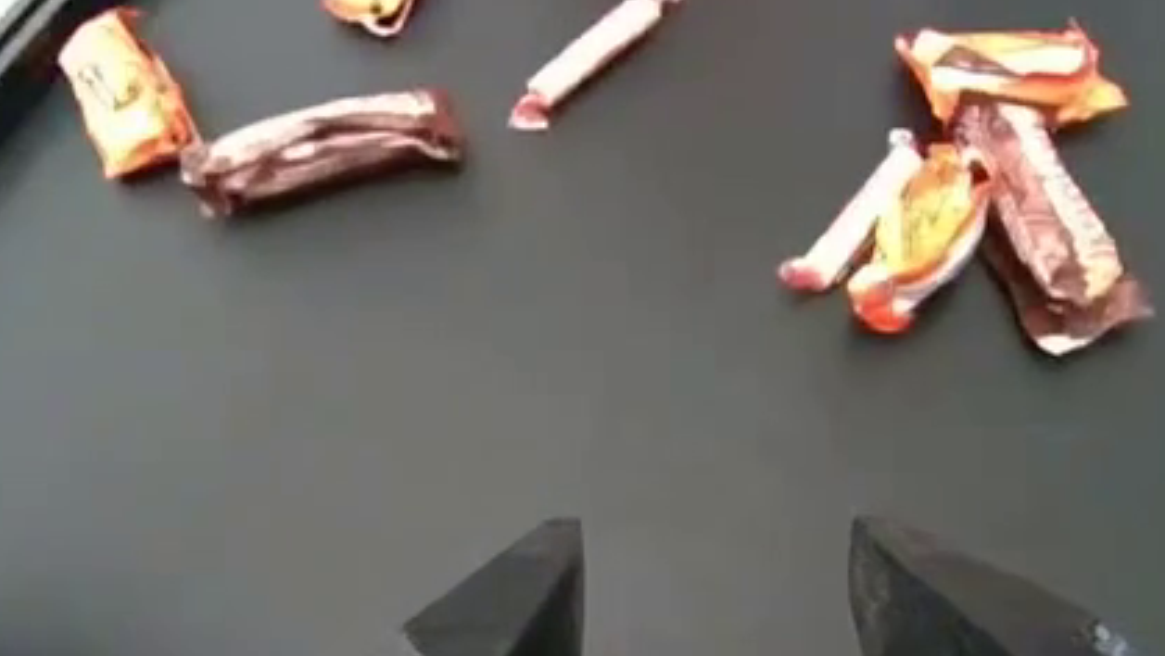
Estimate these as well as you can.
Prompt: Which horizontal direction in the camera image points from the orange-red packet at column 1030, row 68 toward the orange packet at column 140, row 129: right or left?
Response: left

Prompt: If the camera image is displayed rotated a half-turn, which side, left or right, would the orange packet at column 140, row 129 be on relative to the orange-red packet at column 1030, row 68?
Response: right

